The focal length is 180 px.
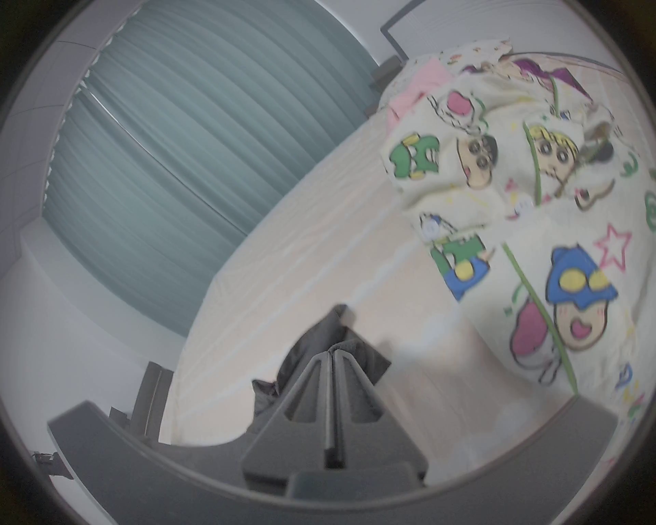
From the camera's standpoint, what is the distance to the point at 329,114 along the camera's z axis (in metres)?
1.057

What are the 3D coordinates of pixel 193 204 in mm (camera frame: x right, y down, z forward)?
(-1041, -451, 1135)

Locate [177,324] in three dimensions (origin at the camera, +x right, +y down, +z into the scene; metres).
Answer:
(-1.789, 0.726, 1.647)

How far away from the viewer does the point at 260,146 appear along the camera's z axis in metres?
1.067

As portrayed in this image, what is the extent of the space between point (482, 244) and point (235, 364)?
35.7cm

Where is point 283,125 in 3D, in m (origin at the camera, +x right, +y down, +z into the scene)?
(-0.312, -0.961, 1.033)

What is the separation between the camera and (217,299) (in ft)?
2.083

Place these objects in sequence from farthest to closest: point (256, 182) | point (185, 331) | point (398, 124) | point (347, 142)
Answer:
point (185, 331) → point (256, 182) → point (347, 142) → point (398, 124)

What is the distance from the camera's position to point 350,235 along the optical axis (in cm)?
25.1

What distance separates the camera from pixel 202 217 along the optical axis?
1206mm

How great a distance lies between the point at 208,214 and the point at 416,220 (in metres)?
1.512

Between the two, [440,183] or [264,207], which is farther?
[264,207]

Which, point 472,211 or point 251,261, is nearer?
point 472,211

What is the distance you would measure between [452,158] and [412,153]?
0.034 metres

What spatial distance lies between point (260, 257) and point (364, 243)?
390 mm

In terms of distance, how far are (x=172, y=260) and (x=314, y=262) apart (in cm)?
173.7

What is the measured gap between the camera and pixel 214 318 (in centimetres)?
50.9

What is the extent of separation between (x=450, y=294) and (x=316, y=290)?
0.157 metres

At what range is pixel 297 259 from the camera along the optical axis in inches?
12.82

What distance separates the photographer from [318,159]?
121.4 centimetres

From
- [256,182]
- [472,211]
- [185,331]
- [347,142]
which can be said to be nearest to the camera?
[472,211]

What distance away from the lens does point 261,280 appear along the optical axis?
0.397 m

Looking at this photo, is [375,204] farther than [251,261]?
No
